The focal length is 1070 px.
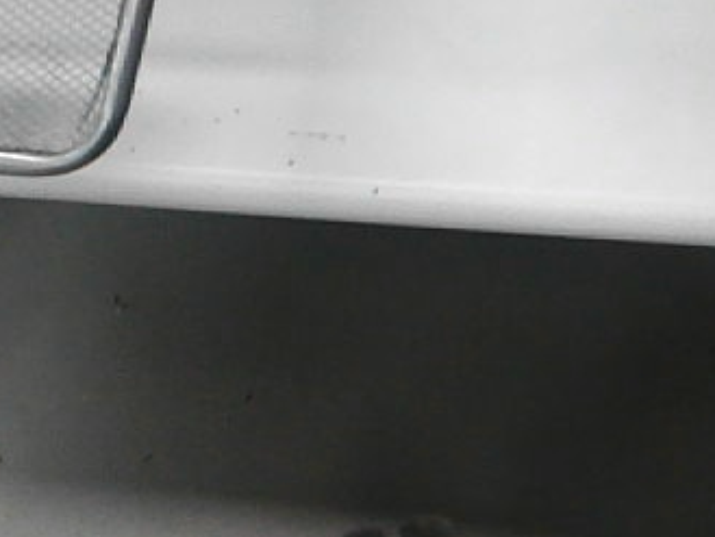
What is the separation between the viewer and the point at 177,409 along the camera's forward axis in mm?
1139

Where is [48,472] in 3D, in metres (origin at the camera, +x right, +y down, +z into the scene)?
(-0.328, 0.217, 1.143)

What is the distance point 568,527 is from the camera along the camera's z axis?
3.389 ft

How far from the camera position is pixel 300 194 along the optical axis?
371 millimetres

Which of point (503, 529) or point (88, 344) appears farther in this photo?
point (88, 344)

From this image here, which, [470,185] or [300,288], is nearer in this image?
[470,185]

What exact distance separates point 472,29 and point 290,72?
66 mm

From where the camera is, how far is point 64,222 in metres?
1.226

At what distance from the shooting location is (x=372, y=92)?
1.234 feet

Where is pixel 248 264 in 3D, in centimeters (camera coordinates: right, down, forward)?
(-11.8, -0.4, 117.2)

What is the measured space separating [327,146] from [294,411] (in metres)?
0.768

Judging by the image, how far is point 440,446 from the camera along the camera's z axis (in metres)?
1.078

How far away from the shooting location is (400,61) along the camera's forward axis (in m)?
0.378

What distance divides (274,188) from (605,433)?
0.761 m

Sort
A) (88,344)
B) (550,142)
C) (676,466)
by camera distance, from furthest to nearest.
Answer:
(88,344) > (676,466) > (550,142)

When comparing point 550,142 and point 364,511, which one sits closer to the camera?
point 550,142

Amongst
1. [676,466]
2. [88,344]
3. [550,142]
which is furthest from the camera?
[88,344]

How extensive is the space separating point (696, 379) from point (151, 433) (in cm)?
56.6

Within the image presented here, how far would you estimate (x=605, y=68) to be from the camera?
1.197 ft

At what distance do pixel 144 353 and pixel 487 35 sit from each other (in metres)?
0.853

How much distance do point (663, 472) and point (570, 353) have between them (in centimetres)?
14.9

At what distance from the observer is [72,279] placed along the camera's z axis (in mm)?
1205

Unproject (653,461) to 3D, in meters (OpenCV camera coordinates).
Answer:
(0.290, 0.190, 1.038)
